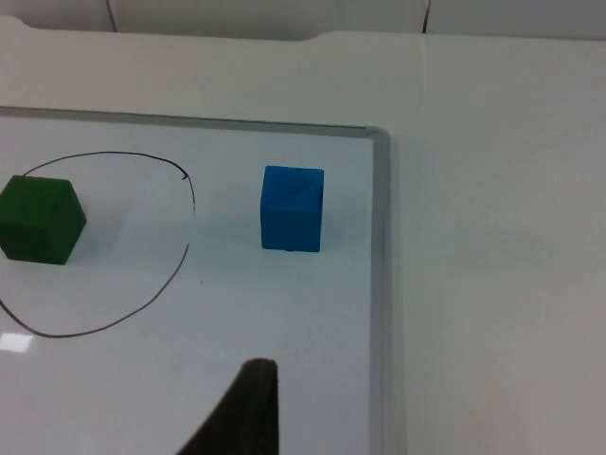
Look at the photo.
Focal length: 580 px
The real-world width of the blue cube located at (294, 190) is close to 4.7cm.
The physical length of the blue cube located at (294, 190) comes to roughly 6.8cm.
